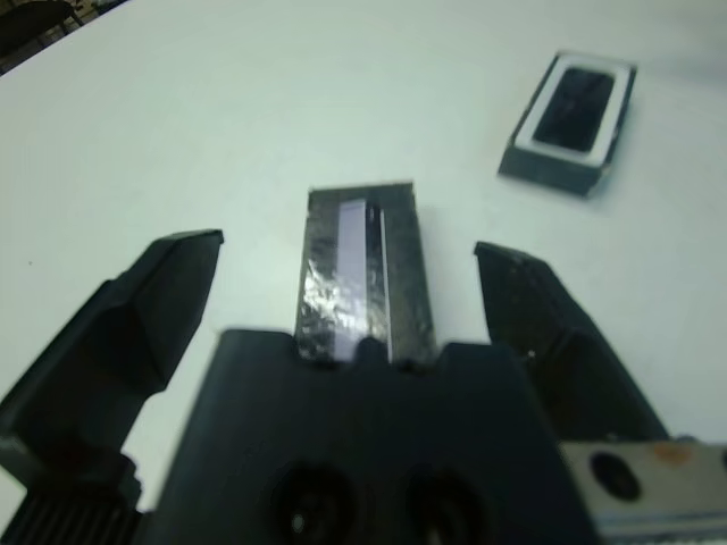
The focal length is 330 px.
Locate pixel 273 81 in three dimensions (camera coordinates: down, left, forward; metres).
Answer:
(-0.194, 0.074, 0.334)

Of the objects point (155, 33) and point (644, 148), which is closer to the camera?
point (644, 148)

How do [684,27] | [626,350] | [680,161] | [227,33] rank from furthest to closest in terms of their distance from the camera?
[227,33] → [684,27] → [680,161] → [626,350]

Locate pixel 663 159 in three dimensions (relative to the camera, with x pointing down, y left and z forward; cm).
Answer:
(-7.6, -21.0, 21.6)

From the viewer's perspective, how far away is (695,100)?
0.24 metres

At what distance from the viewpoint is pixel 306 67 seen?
1.132 feet

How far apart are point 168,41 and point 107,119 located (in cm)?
16.8

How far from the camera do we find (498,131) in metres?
0.26

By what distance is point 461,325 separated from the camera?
0.569ft

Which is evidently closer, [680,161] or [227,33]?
[680,161]

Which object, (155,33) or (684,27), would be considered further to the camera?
(155,33)

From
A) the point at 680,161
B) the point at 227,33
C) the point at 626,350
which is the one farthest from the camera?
the point at 227,33

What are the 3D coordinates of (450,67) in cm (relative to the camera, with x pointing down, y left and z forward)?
(-19.9, -9.9, 32.0)

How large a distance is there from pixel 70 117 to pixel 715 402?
20.40 inches

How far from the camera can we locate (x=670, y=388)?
148 millimetres

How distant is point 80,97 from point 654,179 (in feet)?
1.69

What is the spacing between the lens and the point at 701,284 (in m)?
0.17

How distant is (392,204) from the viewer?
17.8cm

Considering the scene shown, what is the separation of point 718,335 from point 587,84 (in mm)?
184

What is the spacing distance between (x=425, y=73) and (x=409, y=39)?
3.00 inches

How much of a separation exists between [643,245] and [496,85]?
187 millimetres

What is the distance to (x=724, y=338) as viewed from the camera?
155 mm

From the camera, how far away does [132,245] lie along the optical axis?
8.79 inches
